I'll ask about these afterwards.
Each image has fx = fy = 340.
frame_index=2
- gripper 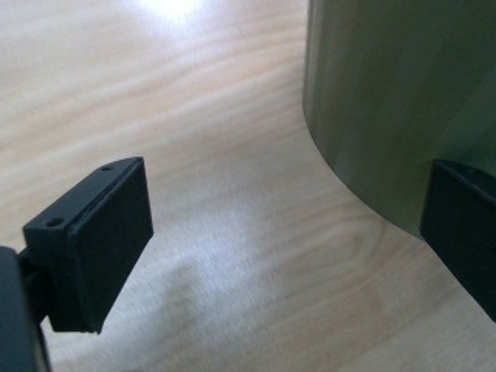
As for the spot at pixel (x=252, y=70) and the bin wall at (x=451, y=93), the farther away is the spot at pixel (x=252, y=70).
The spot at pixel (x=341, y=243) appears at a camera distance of 13 cm.
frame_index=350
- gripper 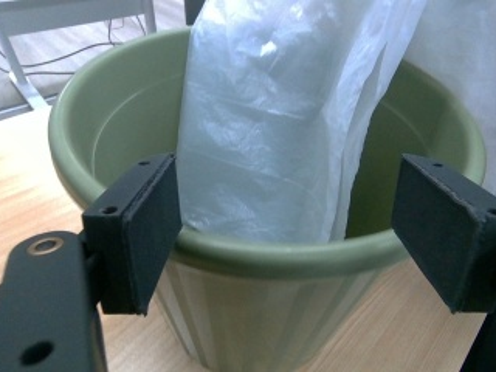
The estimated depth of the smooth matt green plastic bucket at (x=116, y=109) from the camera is 21 cm.
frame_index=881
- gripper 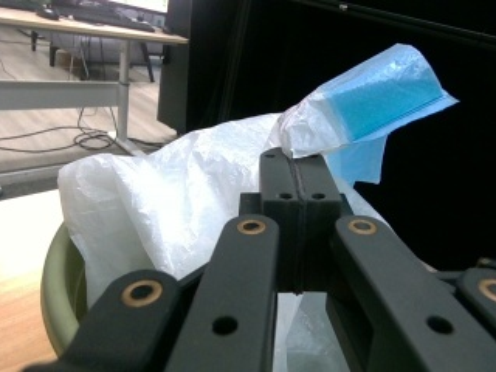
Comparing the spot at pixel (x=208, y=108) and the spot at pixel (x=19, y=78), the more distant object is the spot at pixel (x=19, y=78).
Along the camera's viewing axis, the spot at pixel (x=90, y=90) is 191 cm out.
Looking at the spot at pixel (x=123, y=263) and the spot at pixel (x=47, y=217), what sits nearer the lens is the spot at pixel (x=123, y=263).
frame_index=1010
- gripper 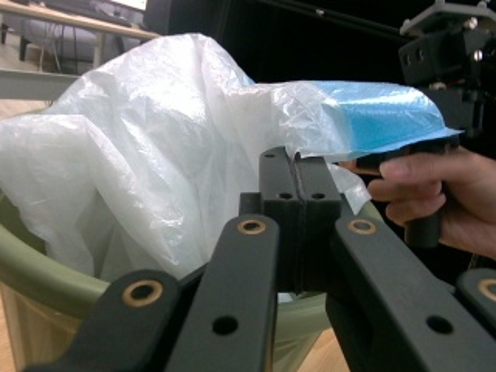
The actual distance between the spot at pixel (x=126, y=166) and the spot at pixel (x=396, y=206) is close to 20 cm.
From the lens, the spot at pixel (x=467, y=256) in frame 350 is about 7 cm away.
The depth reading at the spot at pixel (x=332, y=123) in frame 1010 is 13 cm.
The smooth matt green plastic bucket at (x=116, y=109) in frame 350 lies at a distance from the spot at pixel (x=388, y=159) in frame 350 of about 18 cm.
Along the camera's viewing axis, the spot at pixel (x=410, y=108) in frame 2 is 9 cm out.
